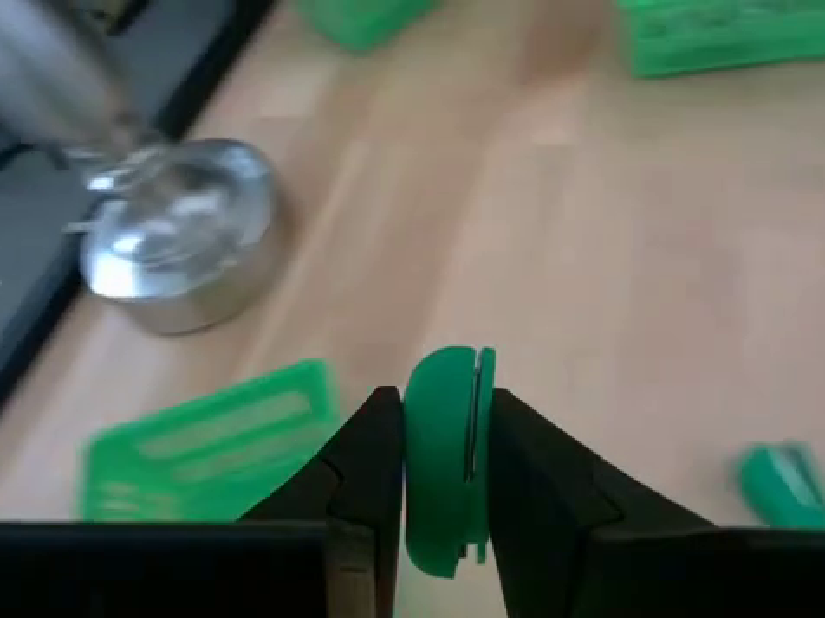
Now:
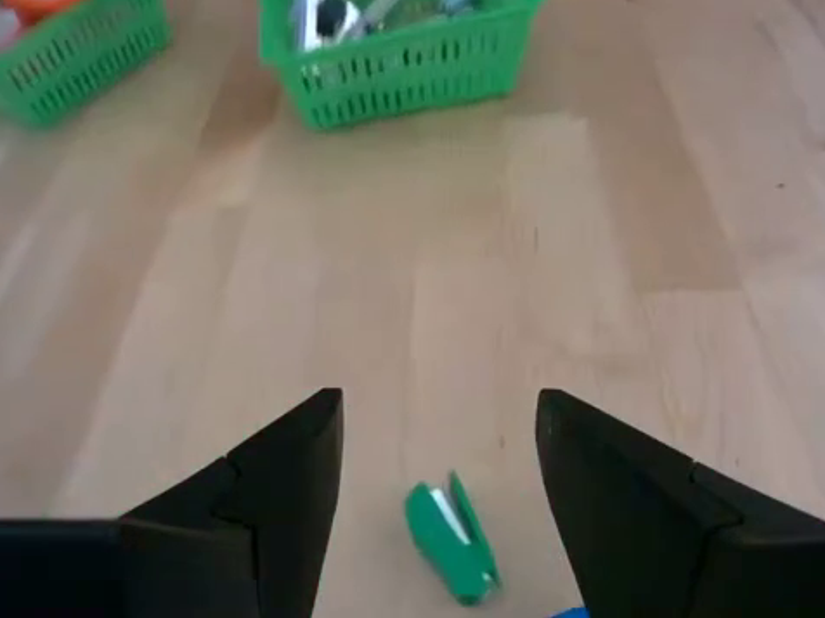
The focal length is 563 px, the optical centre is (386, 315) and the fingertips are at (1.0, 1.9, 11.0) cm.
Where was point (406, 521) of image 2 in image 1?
[738, 483]
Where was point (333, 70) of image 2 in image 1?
[682, 16]
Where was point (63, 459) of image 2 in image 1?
[408, 348]
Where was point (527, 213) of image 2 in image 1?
out of view
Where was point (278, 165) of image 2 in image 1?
[600, 107]
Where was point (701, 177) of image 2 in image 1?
out of view
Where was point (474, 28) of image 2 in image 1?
out of view
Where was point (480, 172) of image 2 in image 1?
out of view
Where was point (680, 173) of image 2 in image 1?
out of view
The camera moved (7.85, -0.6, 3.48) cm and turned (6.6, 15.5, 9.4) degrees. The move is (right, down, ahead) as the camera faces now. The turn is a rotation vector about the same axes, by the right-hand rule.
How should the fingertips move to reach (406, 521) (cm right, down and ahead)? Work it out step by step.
Same point in image 1: (738, 483)
Lens distortion: small
Without the rotation = (738, 483) rotated by (-6.6, -15.5, -9.4) degrees = (586, 487)
Shift in x = 586 - 406 = 180 px
Pixels from centre = 586 - 386 = 200 px
Depth = (focal length * move right - pixels from centre * move ahead) / shift = (563 * 7.85 - 200 * 3.48) / 180 = (4419.55 - 696) / 180 = 3723.55 / 180 = 20.7 cm
Right of the camera = (x - centre x) * depth / focal length = (406 - 386) * 20.7 / 563 = 0.7 cm
Down from the camera = (y - centre y) * depth / focal length = (521 - 315) * 20.7 / 563 = 7.6 cm
Offset = (right, down, depth) - fingertips = (0.7, 7.6, 20.7) - (1.0, 1.9, 11.0) = (-0.3, 5.7, 9.7) cm
Would closing now pinch that exact spot? no
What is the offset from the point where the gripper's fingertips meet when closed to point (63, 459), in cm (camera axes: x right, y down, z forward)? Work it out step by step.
Same point in image 1: (408, 348)
Lens distortion: small
Without the rotation = (408, 348) rotated by (-6.6, -15.5, -9.4) degrees = (264, 424)
Shift in x = 264 - 63 = 201 px
Pixels from centre = 264 - 386 = -122 px
Depth = (focal length * move right - pixels from centre * move ahead) / shift = (563 * 7.85 - (-122) * 3.48) / 201 = (4419.55 - (-424.56)) / 201 = 4844.11 / 201 = 24.1 cm
Right of the camera ~ -14.0 cm
Down from the camera ~ 6.2 cm
Offset = (right, down, depth) - fingertips = (-14.0, 6.2, 24.1) - (1.0, 1.9, 11.0) = (-15.0, 4.3, 13.1) cm
Would closing now pinch that exact spot? no
